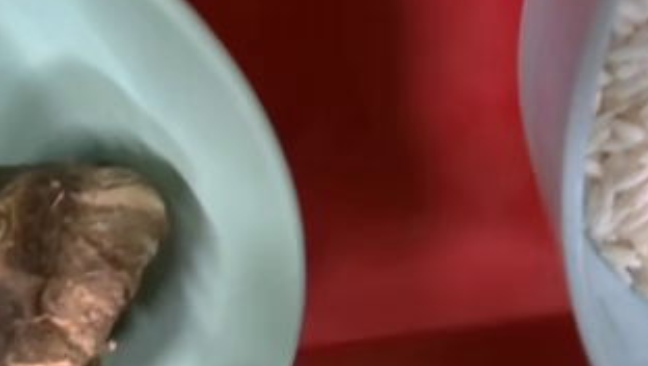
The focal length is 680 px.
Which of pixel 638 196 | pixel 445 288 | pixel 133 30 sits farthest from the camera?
pixel 445 288

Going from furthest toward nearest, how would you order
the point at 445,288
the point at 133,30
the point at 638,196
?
the point at 445,288, the point at 638,196, the point at 133,30

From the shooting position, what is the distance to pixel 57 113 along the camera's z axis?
9.7 centimetres

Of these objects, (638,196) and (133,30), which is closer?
(133,30)

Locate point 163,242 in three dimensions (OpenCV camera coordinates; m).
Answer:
(-0.024, 0.009, 0.099)

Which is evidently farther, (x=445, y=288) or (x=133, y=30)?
(x=445, y=288)

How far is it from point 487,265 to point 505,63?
1.38 inches

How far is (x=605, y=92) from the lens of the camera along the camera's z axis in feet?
0.321

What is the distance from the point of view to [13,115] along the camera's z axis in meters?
0.098

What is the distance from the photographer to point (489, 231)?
0.391 feet

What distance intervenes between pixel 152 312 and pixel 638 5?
8.1 centimetres

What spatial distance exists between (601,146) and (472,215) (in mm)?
25

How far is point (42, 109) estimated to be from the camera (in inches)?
3.82

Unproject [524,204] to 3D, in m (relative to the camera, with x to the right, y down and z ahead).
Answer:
(0.033, 0.004, 0.118)

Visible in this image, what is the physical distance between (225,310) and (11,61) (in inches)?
1.89

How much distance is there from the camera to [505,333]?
0.414 ft

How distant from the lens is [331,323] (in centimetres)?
12.4

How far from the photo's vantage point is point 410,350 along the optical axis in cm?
12.6

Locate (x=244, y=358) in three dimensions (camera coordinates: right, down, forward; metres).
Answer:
(-0.012, 0.025, 0.095)

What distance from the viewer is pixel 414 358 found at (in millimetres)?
125

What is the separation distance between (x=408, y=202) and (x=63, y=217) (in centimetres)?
5.6
